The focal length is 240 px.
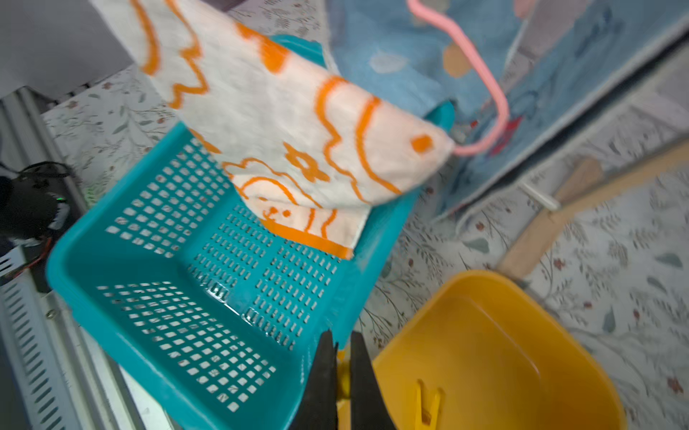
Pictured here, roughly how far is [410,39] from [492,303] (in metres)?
0.302

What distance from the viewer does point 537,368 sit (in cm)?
25.2

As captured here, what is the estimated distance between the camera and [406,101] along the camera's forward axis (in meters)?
0.263

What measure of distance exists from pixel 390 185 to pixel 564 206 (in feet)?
0.844

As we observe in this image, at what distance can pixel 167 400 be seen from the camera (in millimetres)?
171

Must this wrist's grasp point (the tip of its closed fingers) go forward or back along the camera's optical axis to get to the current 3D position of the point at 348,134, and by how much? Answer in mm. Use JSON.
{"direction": "forward", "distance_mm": 56}

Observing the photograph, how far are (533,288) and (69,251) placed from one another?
0.484 metres

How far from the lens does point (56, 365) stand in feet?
0.901

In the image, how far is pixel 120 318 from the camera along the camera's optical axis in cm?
19.9

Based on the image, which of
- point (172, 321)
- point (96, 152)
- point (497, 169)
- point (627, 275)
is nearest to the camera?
point (497, 169)

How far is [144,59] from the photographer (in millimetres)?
174

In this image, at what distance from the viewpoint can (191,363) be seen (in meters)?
0.198

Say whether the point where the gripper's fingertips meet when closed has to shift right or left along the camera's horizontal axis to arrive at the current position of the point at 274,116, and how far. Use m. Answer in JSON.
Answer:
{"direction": "left", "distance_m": 0.048}

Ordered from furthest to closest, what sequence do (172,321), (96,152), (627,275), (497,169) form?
(96,152), (627,275), (172,321), (497,169)

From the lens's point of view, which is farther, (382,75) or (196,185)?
(196,185)

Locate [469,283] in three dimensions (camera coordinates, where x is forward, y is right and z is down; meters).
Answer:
(0.252, 0.133, 0.072)

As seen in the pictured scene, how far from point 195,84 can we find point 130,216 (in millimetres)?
162

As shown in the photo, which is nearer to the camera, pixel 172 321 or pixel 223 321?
pixel 172 321

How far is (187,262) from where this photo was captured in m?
0.313

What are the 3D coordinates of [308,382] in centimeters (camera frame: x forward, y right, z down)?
(6.9, -0.9, 4.6)

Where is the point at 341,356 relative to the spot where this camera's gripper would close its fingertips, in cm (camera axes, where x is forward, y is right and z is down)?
(8.4, -0.1, 5.1)

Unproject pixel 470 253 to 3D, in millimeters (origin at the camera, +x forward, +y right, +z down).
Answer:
(307, 164, 51)

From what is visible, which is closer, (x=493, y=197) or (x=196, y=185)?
(x=493, y=197)

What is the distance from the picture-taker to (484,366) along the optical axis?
0.839 feet

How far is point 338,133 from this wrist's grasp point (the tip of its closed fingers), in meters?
0.114

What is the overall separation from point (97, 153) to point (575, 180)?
72.0 cm

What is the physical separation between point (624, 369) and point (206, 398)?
1.333 ft
